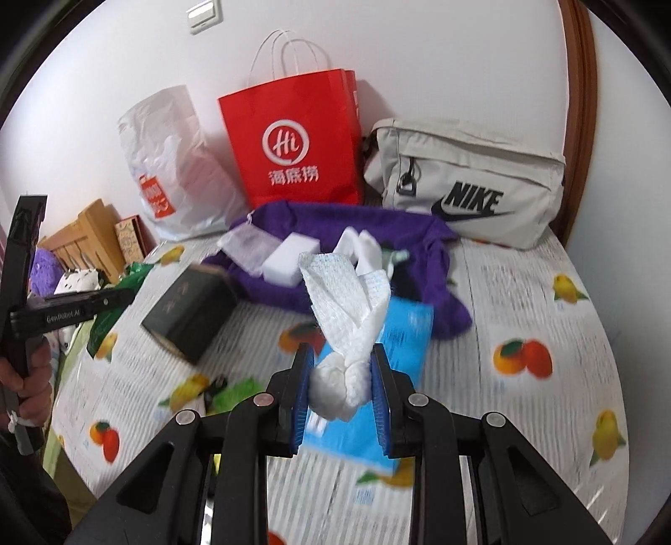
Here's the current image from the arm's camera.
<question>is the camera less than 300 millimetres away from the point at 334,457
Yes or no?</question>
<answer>yes</answer>
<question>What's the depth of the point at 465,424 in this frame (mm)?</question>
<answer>The camera is 66 millimetres from the point at 465,424.</answer>
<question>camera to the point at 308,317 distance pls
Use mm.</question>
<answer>It's 316 millimetres away.</answer>
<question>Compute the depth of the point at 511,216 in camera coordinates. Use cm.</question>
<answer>Maybe 33.4 centimetres.</answer>
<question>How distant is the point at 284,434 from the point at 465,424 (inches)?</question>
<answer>approx 2.2 inches</answer>
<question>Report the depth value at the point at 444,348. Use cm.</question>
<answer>Roughly 26.2 centimetres from the viewpoint.</answer>
